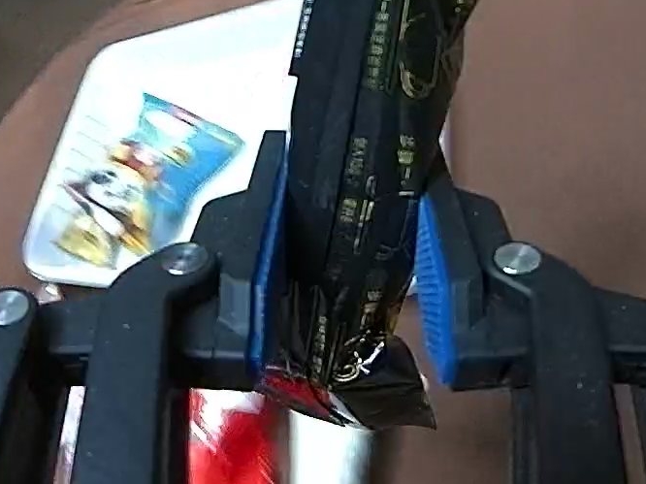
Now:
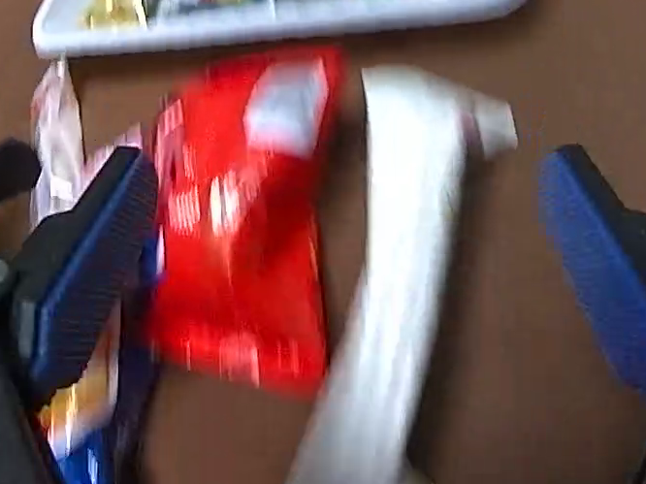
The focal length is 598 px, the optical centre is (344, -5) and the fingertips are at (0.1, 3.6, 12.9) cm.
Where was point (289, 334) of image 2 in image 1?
out of view
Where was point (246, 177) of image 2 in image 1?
[208, 419]
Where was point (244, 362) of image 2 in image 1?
out of view
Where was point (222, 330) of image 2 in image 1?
out of view
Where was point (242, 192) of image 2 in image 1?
[202, 436]
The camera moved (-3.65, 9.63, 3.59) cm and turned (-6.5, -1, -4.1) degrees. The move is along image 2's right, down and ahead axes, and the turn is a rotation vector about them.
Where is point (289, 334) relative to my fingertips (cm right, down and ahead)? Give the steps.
Same point in image 1: out of view, so can't triangulate
Estimated depth ~ 16.9 cm
Right of the camera ~ -1.7 cm
Down from the camera ~ 10.9 cm
From the fingertips = (right, down, depth) - fingertips = (-1.7, 10.9, 16.9) - (0.1, 3.6, 12.9) = (-1.8, 7.3, 4.0) cm
Would the fingertips close on that exact spot? no
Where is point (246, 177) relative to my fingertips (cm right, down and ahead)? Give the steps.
Same point in image 1: (208, 419)
Lens distortion: too large to triangulate
Estimated depth ~ 18.9 cm
Right of the camera ~ -3.2 cm
Down from the camera ~ 6.0 cm
From the fingertips = (right, down, depth) - fingertips = (-3.2, 6.0, 18.9) - (0.1, 3.6, 12.9) = (-3.3, 2.4, 6.0) cm
Would the fingertips close on that exact spot? no
